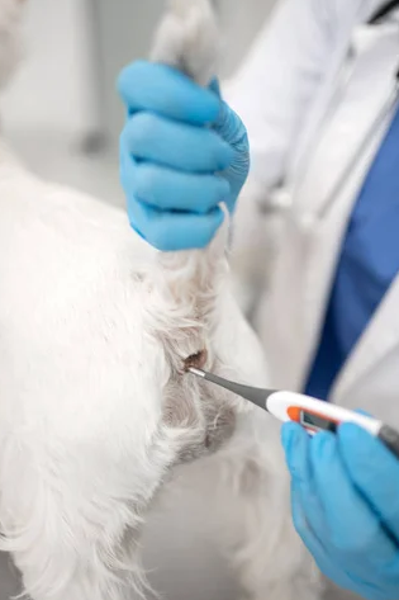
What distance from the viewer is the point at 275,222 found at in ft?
3.51

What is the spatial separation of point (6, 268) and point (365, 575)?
0.42 meters

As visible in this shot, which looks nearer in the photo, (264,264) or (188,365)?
(188,365)

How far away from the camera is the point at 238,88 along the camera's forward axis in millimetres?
967

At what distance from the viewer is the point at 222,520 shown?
2.20 feet

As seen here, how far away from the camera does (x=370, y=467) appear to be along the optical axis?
0.38 m

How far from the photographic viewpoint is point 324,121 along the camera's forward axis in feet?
2.90

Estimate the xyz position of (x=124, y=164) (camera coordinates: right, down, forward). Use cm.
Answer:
(-6, -11, 46)

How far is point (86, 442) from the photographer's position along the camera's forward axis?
0.43 metres

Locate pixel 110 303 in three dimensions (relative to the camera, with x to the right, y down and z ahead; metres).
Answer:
(-0.07, 0.00, 0.46)

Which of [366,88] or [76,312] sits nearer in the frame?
[76,312]

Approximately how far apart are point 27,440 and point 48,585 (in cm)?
13

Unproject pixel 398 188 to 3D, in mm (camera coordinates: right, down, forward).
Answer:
(269, -151, 736)

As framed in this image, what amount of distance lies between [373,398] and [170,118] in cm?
51

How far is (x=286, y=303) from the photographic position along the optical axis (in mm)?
957

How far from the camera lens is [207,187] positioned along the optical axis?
412 mm

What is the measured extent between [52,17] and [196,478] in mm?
1816

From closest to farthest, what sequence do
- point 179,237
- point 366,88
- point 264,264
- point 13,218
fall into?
point 179,237
point 13,218
point 366,88
point 264,264

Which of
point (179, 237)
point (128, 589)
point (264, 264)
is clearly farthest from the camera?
point (264, 264)

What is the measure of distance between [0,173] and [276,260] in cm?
52

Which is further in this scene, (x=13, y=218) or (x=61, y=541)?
(x=13, y=218)

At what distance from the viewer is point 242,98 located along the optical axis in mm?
946

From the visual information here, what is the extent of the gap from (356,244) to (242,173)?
33 cm
